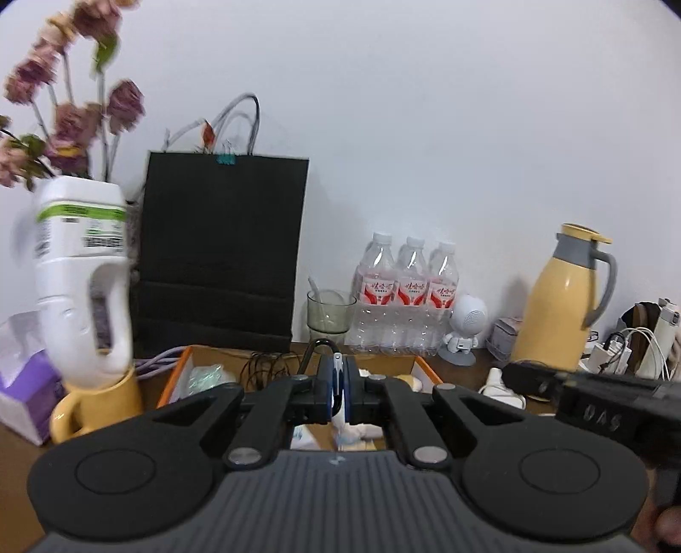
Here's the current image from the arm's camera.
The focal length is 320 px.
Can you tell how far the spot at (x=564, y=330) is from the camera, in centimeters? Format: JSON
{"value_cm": 43.0}
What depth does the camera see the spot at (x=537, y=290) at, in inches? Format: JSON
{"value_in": 19.0}
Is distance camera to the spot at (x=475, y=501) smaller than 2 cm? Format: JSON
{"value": false}
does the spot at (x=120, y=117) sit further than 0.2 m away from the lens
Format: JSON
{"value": true}
